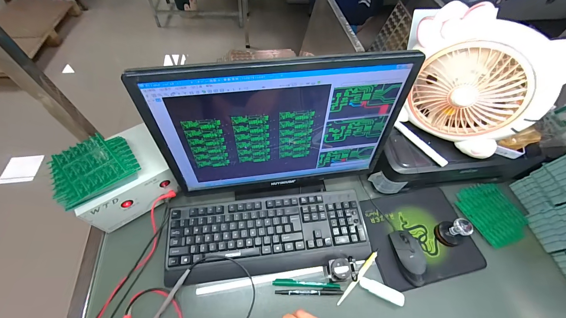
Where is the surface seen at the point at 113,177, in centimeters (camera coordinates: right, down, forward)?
(-31.9, 3.6, 45.3)

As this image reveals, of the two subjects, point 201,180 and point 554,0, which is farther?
point 554,0

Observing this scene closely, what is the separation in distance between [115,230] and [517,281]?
3.038 feet

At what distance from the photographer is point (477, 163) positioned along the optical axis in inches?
21.96

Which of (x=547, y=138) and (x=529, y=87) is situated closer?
(x=529, y=87)

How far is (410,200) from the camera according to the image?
0.637 meters

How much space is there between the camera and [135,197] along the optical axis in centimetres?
51.6

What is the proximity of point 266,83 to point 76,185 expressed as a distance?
396 millimetres

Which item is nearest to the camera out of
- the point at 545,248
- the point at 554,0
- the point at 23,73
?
the point at 23,73

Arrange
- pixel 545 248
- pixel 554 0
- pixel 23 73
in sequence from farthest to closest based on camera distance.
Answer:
pixel 554 0
pixel 545 248
pixel 23 73

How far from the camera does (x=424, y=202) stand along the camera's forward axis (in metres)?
0.635

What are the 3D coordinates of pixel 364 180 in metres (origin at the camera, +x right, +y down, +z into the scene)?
(0.218, 0.058, 0.649)

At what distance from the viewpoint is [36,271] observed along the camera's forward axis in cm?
83.6

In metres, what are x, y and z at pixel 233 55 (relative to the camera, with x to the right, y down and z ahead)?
(-0.309, -0.643, 1.496)

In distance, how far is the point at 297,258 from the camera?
0.520 meters

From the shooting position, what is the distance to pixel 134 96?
0.344m

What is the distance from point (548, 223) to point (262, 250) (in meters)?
0.671

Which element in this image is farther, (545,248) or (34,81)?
(545,248)

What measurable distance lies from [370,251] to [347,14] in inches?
63.05

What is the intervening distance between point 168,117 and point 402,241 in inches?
21.24

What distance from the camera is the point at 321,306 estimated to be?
486mm

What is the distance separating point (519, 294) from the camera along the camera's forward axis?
53.7cm

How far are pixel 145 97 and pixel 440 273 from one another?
0.669 m
